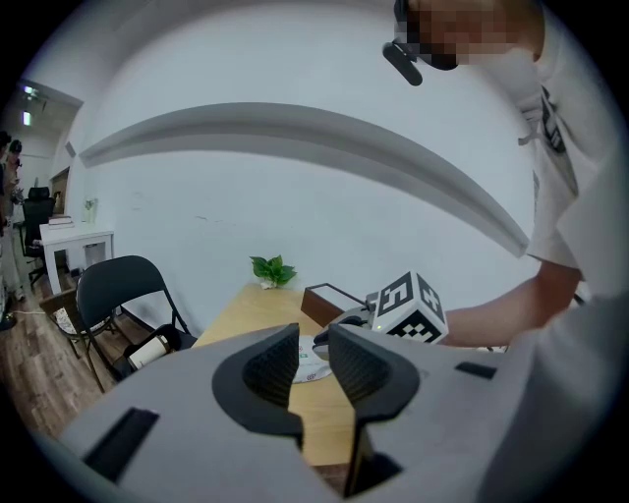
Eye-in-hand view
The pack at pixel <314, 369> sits 27 cm from the camera.
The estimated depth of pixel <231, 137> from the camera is 57 cm.
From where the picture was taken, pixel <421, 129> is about 45 cm away.
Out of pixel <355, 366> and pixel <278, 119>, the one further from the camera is pixel <278, 119>.
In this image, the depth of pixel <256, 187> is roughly 63 cm.
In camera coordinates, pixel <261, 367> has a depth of 7 cm.
